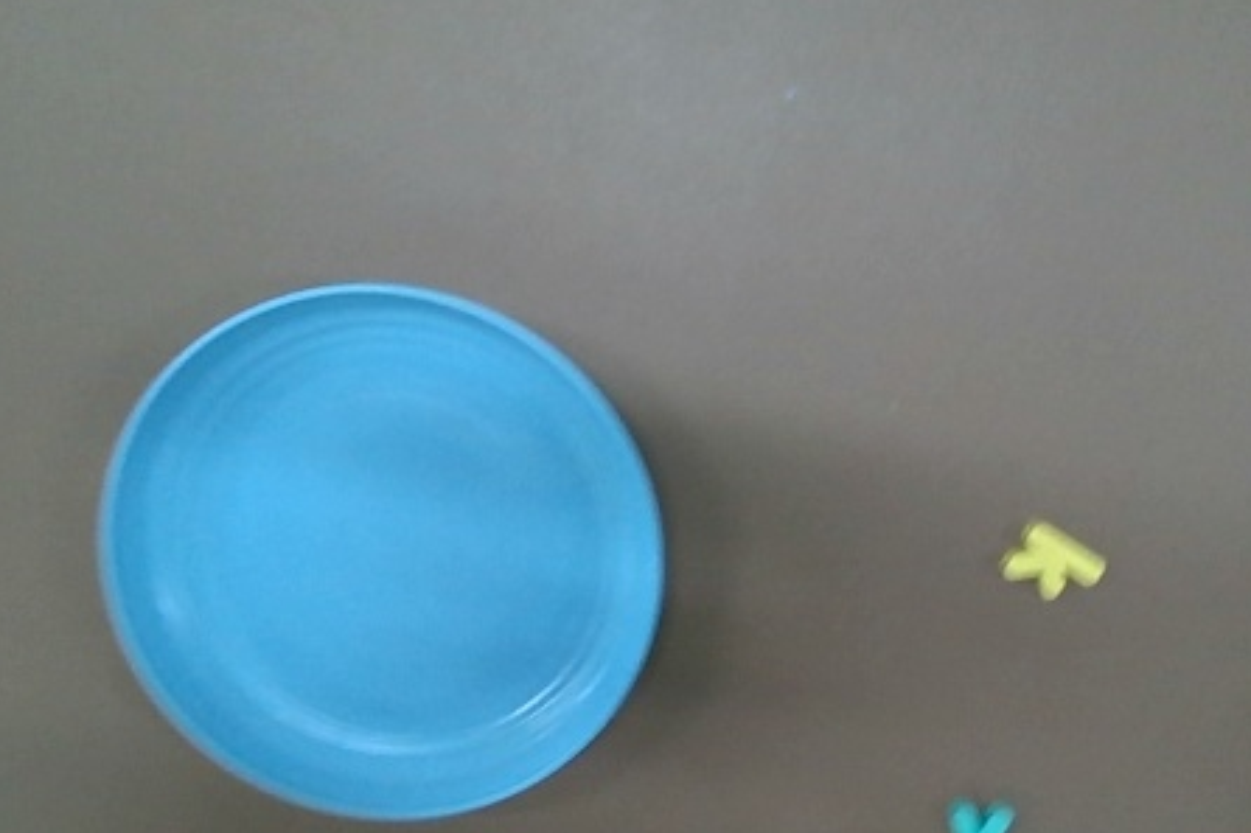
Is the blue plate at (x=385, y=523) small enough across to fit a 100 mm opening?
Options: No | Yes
No

